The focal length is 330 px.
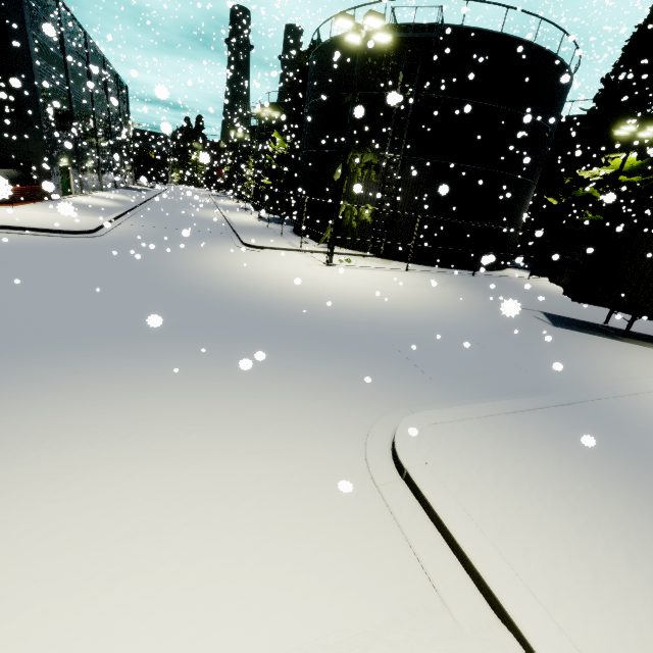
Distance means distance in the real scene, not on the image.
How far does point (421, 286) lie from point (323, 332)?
28.1 feet

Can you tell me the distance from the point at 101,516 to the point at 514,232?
26704mm

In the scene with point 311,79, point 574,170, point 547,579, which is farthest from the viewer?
point 574,170

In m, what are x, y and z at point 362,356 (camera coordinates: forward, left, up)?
(7.98, -0.88, -0.74)

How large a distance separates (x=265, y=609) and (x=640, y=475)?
5669 mm

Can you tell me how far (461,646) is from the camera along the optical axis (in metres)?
2.82

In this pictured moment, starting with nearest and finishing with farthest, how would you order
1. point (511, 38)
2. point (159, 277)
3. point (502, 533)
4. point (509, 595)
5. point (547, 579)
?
1. point (509, 595)
2. point (547, 579)
3. point (502, 533)
4. point (159, 277)
5. point (511, 38)

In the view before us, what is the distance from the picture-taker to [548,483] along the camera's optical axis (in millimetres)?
4531

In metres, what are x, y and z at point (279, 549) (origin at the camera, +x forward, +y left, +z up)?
(3.45, 0.50, -2.35)

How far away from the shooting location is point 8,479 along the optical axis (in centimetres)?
376

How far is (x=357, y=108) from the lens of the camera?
4.76 meters

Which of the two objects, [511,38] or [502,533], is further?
[511,38]

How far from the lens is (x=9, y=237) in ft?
45.1

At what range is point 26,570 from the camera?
9.71ft

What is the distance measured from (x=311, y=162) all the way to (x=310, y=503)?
2380 centimetres

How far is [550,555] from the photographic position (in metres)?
3.53

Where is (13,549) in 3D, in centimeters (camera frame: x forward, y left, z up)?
(310, 297, -212)

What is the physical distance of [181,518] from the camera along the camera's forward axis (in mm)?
3598

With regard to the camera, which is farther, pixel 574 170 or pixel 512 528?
pixel 574 170

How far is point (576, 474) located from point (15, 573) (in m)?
6.71

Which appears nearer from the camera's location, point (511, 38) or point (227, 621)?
point (227, 621)

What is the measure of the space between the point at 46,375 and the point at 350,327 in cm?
692

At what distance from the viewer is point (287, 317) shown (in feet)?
31.7
